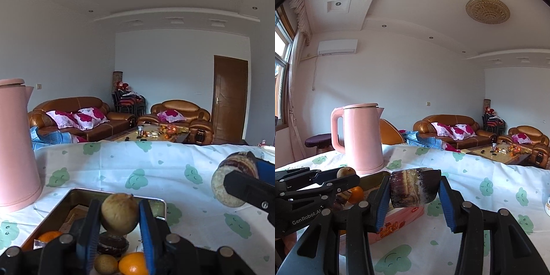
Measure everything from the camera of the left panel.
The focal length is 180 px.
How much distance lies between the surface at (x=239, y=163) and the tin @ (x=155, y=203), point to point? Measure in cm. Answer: 15.6
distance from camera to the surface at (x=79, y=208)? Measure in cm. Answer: 26.5
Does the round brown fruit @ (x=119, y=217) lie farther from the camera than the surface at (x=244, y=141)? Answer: no
